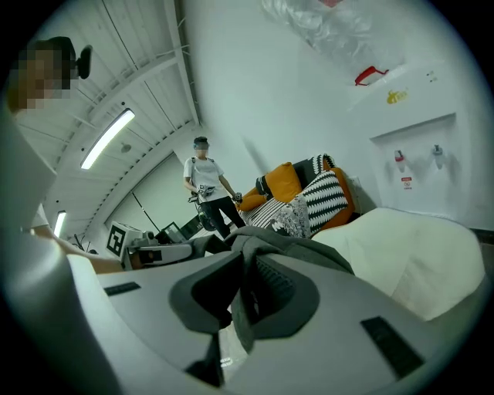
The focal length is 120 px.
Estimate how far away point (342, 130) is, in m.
0.506
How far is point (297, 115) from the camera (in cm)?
69.5
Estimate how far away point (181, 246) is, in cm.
18.9
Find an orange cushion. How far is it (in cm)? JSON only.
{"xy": [251, 202], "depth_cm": 170.0}
